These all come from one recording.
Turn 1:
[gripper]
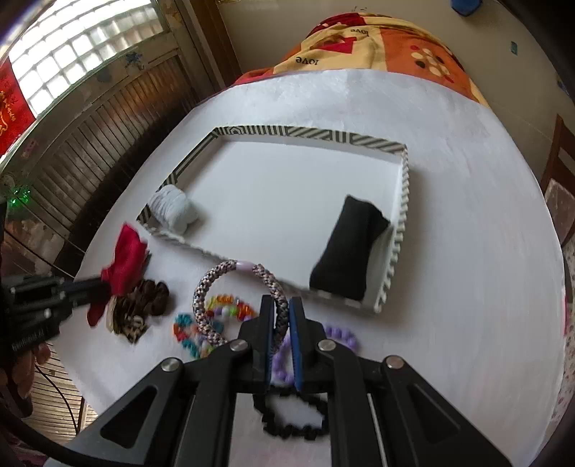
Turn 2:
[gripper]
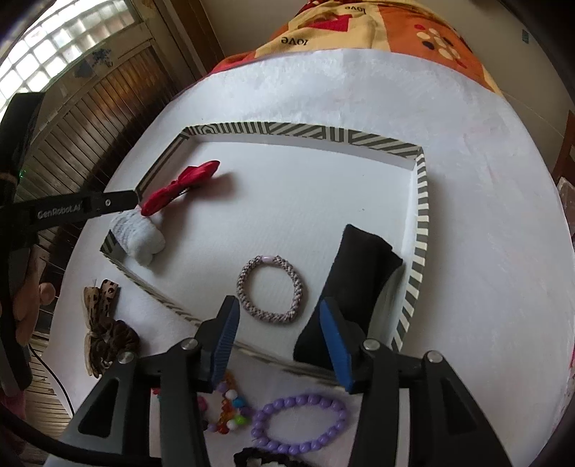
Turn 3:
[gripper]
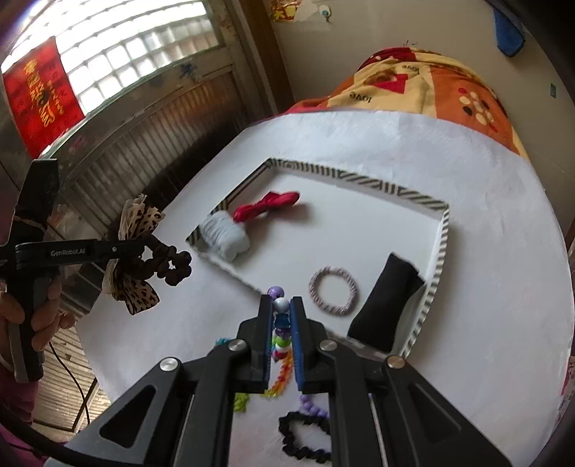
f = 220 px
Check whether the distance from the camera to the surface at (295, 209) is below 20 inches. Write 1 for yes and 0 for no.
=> 1
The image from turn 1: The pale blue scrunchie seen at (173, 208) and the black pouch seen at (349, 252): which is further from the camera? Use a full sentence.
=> Ranking the pale blue scrunchie seen at (173, 208) and the black pouch seen at (349, 252) by depth, the farther comes out as the pale blue scrunchie.
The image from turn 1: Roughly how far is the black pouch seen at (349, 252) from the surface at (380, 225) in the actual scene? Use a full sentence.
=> The black pouch seen at (349, 252) and the surface at (380, 225) sit about 2.0 inches from each other.
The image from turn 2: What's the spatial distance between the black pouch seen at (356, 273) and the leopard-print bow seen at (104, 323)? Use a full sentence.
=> The direct distance between the black pouch seen at (356, 273) and the leopard-print bow seen at (104, 323) works out to 10.7 inches.
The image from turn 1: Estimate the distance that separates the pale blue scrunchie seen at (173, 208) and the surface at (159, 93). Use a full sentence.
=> From the pale blue scrunchie seen at (173, 208) to the surface at (159, 93) it is 20.3 inches.
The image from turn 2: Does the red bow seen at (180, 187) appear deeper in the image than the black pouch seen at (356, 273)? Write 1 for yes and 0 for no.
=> 1
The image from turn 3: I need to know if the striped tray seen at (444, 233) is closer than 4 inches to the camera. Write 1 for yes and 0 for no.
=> 0
